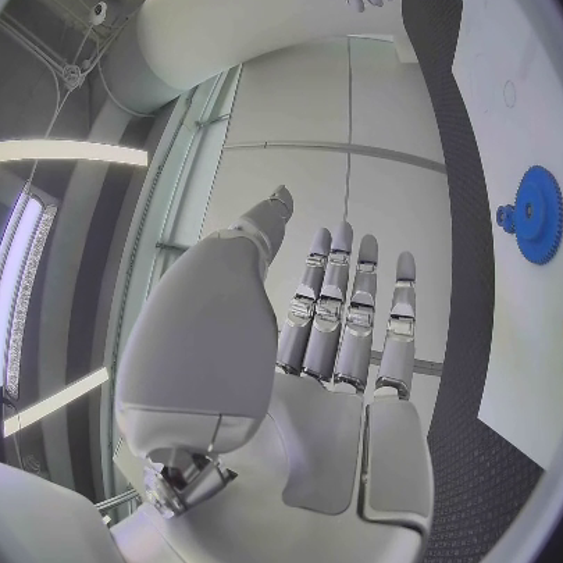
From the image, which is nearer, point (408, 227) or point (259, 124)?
point (408, 227)

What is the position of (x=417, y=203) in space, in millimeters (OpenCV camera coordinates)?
(690, -297, 786)

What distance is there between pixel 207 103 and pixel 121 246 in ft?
4.82

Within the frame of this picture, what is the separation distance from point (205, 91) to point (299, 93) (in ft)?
4.01

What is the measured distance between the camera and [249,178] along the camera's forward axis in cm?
108.2

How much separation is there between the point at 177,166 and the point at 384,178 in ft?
5.53

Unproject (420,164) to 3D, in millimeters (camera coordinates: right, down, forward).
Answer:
(756, -478, 788)

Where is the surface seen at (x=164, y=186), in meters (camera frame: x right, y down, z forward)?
(-1.025, -0.663, 1.382)

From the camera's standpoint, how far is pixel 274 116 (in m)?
1.11

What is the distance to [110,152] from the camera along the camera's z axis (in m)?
0.82

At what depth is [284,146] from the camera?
104.0 cm

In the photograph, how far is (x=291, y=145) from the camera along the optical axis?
102.6cm

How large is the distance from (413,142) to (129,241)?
1.98 metres

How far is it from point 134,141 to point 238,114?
1105 mm

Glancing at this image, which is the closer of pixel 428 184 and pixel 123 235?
pixel 428 184

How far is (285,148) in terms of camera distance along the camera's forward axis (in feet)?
3.40

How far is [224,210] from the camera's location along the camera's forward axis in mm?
1078

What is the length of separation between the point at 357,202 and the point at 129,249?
5.222 ft

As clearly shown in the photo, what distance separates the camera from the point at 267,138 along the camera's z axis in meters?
1.10

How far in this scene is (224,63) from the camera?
1.06 m

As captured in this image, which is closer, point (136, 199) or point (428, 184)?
point (428, 184)
